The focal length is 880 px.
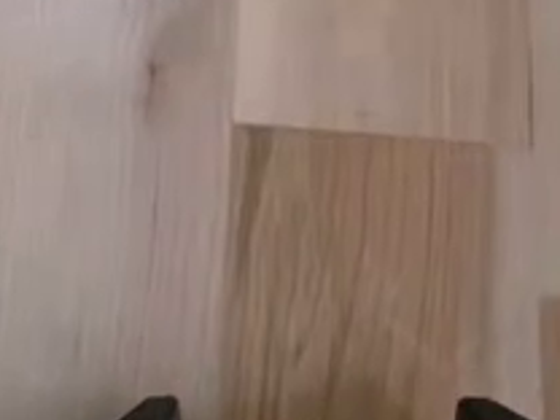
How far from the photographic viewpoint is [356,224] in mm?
121

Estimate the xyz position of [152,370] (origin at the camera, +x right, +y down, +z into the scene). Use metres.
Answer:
(-0.017, 0.021, 0.111)

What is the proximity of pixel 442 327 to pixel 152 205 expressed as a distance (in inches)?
1.69

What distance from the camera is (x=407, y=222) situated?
0.400 ft

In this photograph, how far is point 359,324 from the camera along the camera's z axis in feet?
0.39

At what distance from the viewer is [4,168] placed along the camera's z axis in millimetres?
114

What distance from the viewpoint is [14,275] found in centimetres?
11.1

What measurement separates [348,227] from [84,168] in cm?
3.7

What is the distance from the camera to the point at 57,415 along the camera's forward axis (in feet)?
0.35

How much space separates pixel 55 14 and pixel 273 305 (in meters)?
0.05

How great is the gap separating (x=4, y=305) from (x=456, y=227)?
0.204 ft

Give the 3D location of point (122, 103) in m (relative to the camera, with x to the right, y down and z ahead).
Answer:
(-0.022, -0.014, 0.119)

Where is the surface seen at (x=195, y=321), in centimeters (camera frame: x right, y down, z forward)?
(-1.1, 1.5, 11.4)

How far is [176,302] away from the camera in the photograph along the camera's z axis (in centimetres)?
11.4

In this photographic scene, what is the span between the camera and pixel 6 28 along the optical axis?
119mm

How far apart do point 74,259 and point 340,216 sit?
37 mm

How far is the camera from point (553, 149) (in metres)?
0.13

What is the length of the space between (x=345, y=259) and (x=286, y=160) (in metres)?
0.02
